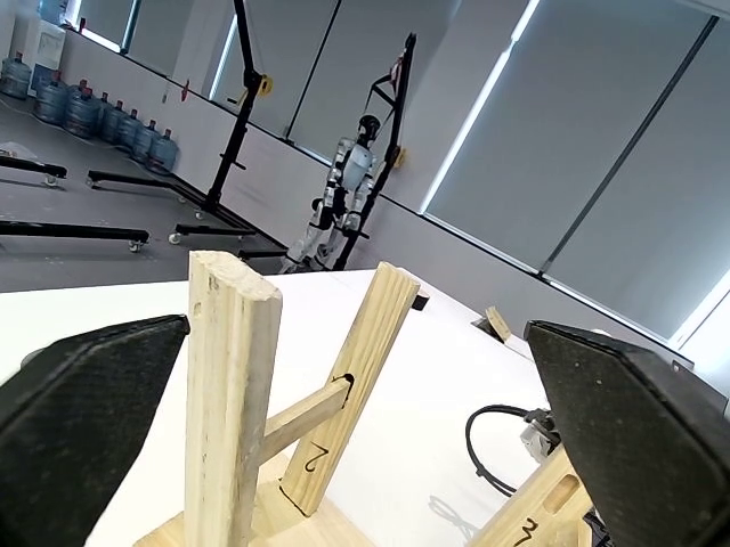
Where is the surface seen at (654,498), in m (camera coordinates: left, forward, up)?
(-0.047, 0.056, -0.033)

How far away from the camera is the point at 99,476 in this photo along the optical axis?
6.7cm

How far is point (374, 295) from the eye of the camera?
0.222 metres

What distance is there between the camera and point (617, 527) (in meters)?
0.065

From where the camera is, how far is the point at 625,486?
0.062 metres

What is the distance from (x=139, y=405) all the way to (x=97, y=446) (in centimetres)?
1.4

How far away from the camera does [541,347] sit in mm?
91

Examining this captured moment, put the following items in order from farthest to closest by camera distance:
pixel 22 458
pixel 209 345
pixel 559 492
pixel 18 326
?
pixel 18 326 > pixel 559 492 > pixel 209 345 > pixel 22 458

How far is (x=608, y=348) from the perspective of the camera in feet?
0.224

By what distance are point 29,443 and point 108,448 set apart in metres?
0.021

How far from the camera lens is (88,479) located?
6.3cm

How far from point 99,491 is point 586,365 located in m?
0.101

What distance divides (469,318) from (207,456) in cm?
119.3

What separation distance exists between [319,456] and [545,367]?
0.186 meters

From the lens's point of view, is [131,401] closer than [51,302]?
Yes

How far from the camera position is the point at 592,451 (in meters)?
0.071

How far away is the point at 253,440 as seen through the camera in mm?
125

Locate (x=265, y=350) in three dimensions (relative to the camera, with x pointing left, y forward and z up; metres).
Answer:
(0.031, 0.109, -0.016)

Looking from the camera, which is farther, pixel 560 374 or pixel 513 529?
pixel 513 529

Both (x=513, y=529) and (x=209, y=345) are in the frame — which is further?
(x=513, y=529)

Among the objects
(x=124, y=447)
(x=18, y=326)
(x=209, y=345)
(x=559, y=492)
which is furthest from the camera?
(x=18, y=326)

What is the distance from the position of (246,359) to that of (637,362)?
0.318 feet

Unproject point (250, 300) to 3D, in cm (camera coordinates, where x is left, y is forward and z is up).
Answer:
(3.3, 9.9, 0.0)
